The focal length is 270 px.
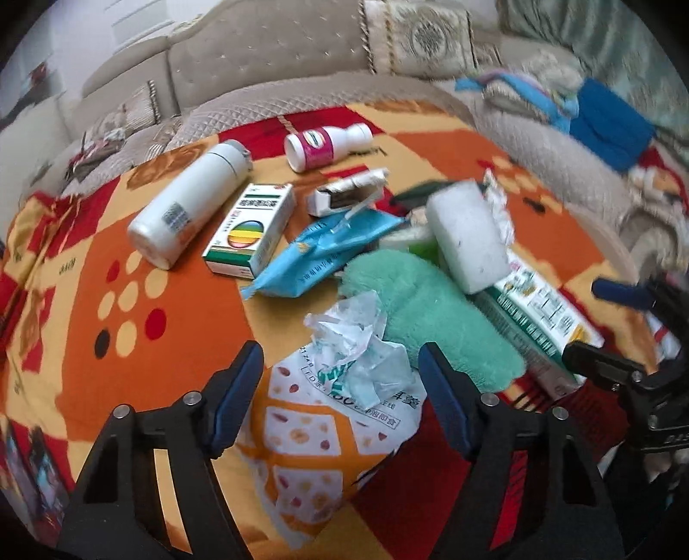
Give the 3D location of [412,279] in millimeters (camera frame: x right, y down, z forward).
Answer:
(41, -1, 150)

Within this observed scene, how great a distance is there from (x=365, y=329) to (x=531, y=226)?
0.245m

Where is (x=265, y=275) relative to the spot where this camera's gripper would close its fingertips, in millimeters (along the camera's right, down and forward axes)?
(-42, -38, 16)

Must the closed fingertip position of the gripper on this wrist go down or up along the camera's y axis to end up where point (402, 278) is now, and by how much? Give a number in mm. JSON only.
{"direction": "up", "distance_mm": 37}

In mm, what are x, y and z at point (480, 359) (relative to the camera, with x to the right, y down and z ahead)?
(77, 43, 127)

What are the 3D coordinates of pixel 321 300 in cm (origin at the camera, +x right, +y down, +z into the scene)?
(-1.5, 1.4, 20.3)

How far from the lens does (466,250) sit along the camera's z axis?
125 millimetres

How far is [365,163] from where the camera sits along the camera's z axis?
0.314m

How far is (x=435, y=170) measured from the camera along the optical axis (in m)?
0.302

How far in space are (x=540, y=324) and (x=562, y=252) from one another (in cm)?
15.5

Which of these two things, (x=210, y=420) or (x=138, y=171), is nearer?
(x=210, y=420)

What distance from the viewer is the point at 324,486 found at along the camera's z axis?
0.085 meters

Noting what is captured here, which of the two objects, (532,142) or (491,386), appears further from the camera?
(532,142)

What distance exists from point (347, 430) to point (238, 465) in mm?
88

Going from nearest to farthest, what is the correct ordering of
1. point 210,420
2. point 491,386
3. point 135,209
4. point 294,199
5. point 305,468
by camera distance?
point 210,420 < point 305,468 < point 491,386 < point 294,199 < point 135,209

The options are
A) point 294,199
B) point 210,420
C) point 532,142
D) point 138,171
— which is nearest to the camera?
point 210,420

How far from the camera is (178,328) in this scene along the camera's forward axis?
0.194m

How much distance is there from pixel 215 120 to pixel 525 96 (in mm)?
1271

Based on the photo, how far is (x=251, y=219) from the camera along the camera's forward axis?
223mm

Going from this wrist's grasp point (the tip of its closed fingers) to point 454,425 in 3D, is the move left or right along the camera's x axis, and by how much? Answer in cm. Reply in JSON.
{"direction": "right", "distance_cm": 3.7}

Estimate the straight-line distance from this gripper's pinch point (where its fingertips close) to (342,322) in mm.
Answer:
17

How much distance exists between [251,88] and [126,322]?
4.340 ft

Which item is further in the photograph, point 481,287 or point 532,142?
point 532,142

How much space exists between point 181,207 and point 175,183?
1.43 inches

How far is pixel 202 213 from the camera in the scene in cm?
23.8

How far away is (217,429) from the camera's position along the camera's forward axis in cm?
6.5

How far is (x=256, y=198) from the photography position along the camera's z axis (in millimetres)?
242
